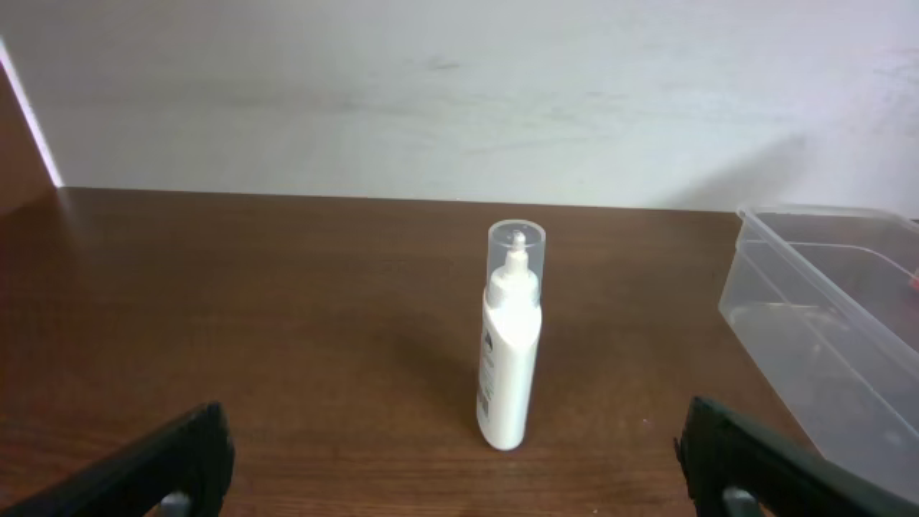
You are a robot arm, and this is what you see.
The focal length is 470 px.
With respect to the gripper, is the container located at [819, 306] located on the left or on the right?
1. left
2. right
2. right
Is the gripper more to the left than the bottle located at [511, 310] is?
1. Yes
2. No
1. Yes
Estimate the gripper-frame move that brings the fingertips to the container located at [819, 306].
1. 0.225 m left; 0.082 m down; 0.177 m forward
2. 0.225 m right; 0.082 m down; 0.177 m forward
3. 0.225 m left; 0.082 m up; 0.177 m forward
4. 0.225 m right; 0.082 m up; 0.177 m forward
2. 0.225 m right; 0.082 m down; 0.177 m forward
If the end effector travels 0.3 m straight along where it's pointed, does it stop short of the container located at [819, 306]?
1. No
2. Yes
1. No
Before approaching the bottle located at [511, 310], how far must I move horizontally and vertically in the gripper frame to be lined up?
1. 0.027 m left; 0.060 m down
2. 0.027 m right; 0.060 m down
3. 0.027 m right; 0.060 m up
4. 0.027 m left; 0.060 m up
2. 0.027 m right; 0.060 m down
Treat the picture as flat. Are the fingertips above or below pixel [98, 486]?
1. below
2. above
2. above
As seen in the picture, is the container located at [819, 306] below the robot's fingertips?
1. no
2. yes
1. no
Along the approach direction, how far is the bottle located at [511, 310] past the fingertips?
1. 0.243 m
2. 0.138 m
2. 0.138 m
